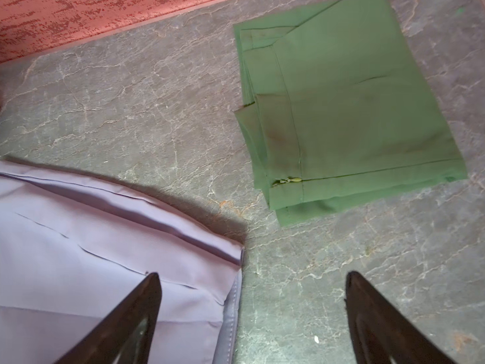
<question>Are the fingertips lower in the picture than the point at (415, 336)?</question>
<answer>No.</answer>
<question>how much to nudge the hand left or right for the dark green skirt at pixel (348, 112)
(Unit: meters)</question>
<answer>Maybe 0.104m right.</answer>
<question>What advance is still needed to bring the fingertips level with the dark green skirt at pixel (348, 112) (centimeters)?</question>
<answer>Around 17.4cm to go.</answer>
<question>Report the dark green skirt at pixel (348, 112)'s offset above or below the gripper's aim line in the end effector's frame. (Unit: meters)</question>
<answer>Go 0.027m up.</answer>
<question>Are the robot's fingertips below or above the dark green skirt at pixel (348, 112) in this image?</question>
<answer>The robot's fingertips appear below the dark green skirt at pixel (348, 112) in the image.</answer>
